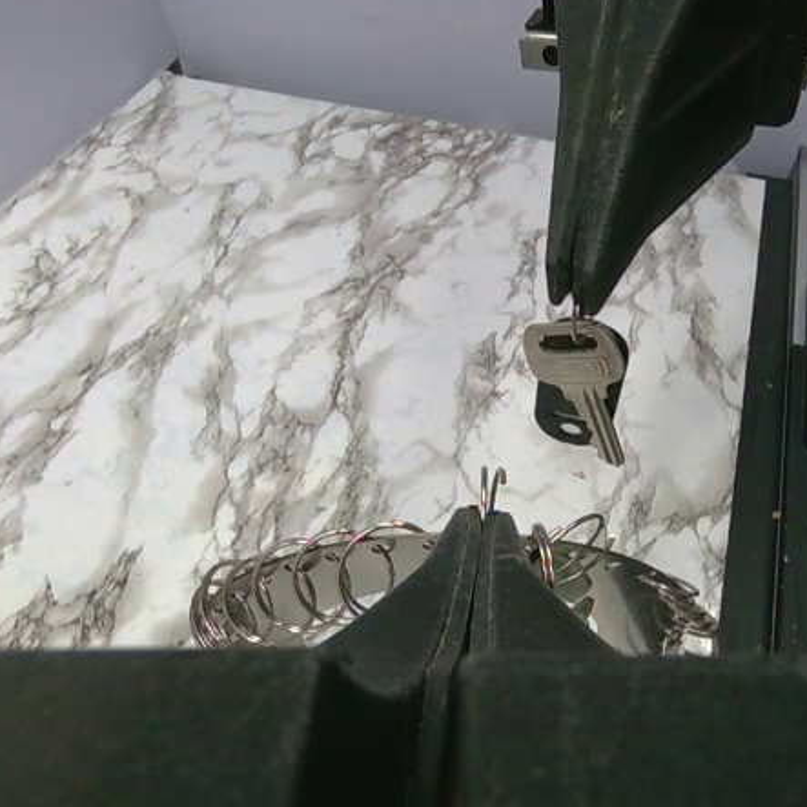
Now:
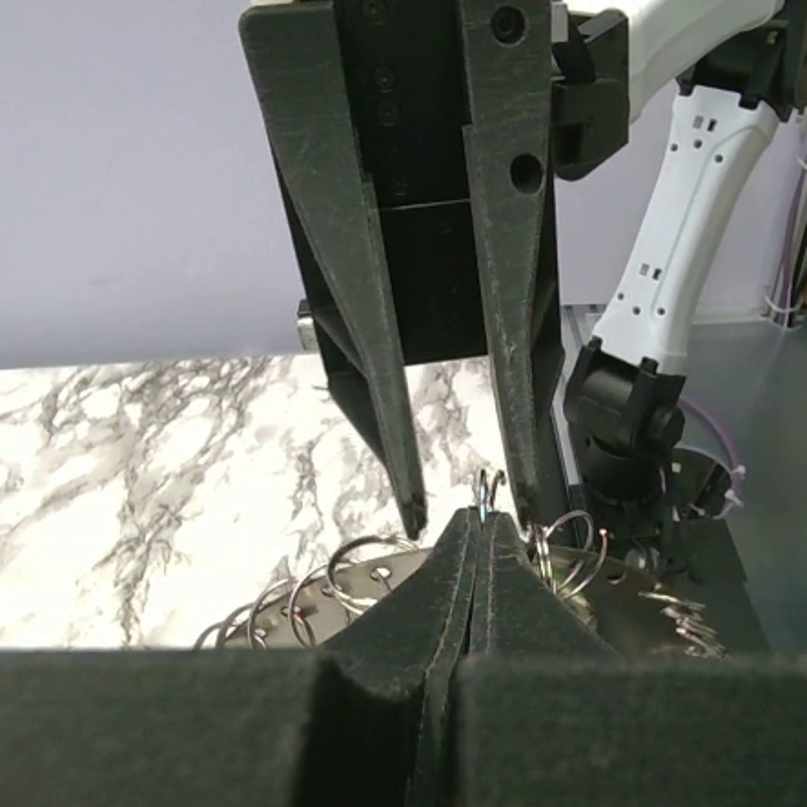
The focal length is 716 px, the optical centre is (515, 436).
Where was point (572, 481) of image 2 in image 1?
[797, 341]
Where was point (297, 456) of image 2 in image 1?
[523, 241]
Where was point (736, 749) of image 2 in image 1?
on the gripper
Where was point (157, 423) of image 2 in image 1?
[397, 176]
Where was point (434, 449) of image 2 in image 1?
[660, 269]
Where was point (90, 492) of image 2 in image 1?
[327, 226]
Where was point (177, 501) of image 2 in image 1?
[403, 255]
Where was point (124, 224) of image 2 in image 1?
out of view
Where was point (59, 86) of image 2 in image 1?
out of view
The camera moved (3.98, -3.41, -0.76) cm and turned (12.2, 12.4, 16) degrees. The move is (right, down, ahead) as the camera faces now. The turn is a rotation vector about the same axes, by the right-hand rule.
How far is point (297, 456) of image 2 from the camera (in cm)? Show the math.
In image 1: (523, 241)
Lens distortion: small
Corrected for the turn = (523, 241) rotated by (-12.2, -12.4, -16) degrees = (337, 420)
Disparity in x = 337 − 297 = 40 px
Pixels from centre = 337 − 515 = -178 px
Depth = (focal length × move right − pixels from centre × move ahead) ÷ disparity = (716 × 3.98 − (-178) × (-0.76)) ÷ 40 = (2849.68 − 135.28) ÷ 40 = 2714.4 ÷ 40 = 67.9 cm
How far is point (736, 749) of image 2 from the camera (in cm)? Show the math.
In image 1: it moves with the camera, so can't triangulate
Estimated depth ≈ 3.1 cm
